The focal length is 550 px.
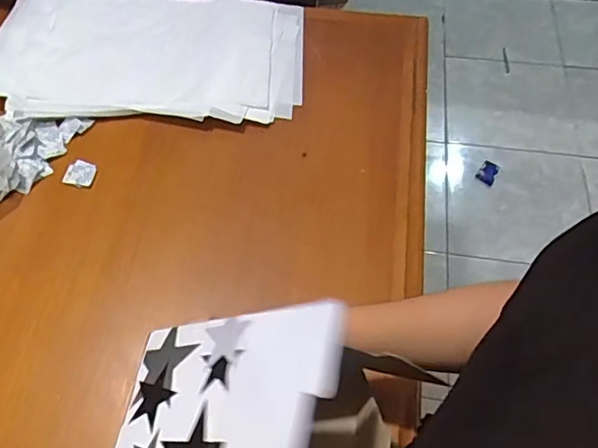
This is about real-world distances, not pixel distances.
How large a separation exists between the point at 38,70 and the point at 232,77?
27.3cm

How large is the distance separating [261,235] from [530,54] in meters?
1.40

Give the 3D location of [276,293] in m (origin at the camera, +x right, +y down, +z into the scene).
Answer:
(-0.026, 0.081, 0.641)

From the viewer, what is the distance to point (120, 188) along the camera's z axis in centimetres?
69.9

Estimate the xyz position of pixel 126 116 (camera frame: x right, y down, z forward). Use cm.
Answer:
(-23.9, -14.9, 75.1)

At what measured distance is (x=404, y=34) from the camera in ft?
2.67

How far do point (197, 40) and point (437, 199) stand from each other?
910 millimetres

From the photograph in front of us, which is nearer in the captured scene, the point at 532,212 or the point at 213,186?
the point at 213,186

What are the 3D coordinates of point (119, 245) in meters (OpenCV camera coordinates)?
(-0.217, 0.026, 0.655)

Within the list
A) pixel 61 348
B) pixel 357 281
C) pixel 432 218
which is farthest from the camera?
pixel 432 218

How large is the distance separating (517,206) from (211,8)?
1.04 metres

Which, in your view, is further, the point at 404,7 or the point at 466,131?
the point at 404,7

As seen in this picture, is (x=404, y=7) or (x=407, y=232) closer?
(x=407, y=232)

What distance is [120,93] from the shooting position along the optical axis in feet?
2.52

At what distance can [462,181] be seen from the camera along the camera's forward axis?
5.104ft

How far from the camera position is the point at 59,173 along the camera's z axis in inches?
27.98

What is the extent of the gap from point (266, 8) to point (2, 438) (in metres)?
0.67

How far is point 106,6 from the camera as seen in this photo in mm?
825

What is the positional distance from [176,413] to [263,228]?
0.34 meters

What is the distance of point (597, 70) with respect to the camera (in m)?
1.69

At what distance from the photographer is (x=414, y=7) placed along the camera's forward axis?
6.662ft

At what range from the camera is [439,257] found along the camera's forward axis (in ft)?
4.80

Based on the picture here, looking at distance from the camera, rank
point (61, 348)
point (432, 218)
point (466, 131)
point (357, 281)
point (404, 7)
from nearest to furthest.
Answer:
point (61, 348) < point (357, 281) < point (432, 218) < point (466, 131) < point (404, 7)
